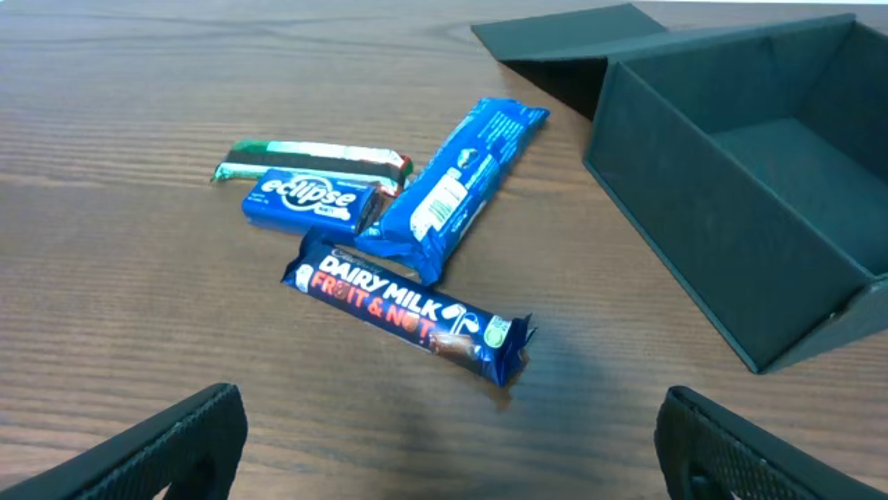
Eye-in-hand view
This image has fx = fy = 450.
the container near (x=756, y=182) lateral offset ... Right: 0.141 m.
